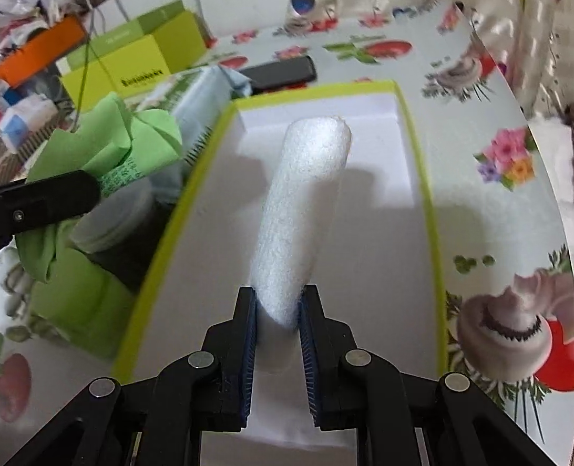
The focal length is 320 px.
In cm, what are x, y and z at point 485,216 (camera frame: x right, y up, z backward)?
(12.7, 0.8, -17.9)

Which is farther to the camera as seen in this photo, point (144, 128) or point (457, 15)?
point (457, 15)

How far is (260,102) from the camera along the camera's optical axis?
280 mm

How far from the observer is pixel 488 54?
228mm

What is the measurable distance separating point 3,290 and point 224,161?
25.7 cm

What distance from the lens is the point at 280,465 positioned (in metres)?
0.12

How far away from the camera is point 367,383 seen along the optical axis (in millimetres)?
71

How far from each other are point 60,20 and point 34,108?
0.765 feet

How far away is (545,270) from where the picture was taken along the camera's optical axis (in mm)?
136

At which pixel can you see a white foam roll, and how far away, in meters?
(301, 213), 0.113 meters

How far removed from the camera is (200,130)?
0.808 feet

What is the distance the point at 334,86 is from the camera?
0.849 ft

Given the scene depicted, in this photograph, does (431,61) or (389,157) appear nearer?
(389,157)

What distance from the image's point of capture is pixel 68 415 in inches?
2.06

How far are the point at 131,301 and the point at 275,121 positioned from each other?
20.2 cm

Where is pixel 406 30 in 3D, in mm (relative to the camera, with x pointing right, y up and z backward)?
(182, 298, -391)

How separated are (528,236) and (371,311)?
106 millimetres

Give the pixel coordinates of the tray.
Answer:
[396, 104]

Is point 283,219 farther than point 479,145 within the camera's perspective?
No
